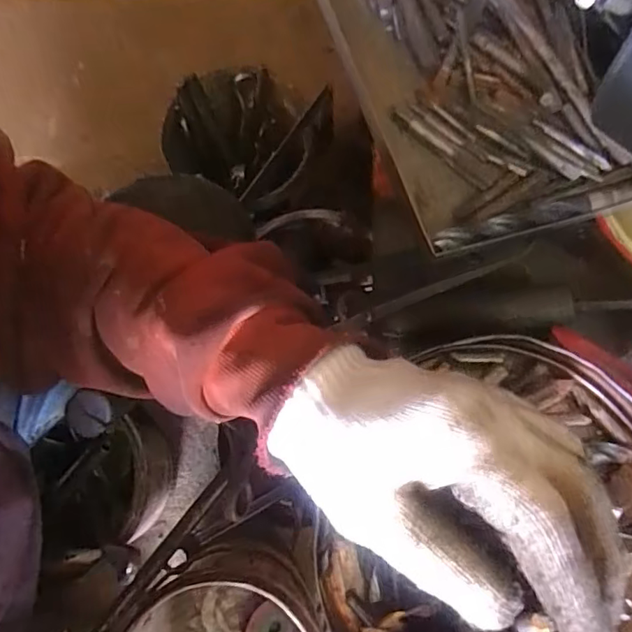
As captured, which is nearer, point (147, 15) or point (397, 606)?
point (397, 606)

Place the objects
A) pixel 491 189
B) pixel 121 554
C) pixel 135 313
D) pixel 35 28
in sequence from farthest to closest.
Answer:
1. pixel 35 28
2. pixel 121 554
3. pixel 491 189
4. pixel 135 313

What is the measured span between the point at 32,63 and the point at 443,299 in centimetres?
79.1

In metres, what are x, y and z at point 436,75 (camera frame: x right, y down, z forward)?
(0.080, -0.159, 0.343)

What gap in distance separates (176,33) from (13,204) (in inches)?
26.76

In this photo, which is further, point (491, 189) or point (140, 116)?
point (140, 116)

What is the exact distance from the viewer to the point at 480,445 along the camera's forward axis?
0.642 feet

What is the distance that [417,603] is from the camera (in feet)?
0.884

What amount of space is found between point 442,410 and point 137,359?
0.537 feet

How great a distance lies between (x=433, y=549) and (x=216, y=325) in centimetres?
13.5

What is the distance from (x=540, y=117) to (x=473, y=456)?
0.824 ft

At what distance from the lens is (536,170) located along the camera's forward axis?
1.113 feet

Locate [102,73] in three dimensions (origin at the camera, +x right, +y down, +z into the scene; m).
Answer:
(-0.345, -0.392, 0.847)

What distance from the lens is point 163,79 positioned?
2.810ft

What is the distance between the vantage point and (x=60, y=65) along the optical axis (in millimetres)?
829

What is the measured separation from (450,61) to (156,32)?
647 mm

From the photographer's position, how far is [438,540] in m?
0.206

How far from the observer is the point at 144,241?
0.991 feet

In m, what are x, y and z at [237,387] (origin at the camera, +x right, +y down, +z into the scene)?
(-0.037, 0.034, 0.249)

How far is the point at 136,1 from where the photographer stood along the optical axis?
2.598 feet

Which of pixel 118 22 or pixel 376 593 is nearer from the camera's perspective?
pixel 376 593

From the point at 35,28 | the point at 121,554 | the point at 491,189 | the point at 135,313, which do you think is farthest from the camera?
the point at 35,28

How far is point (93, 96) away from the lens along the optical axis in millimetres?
862
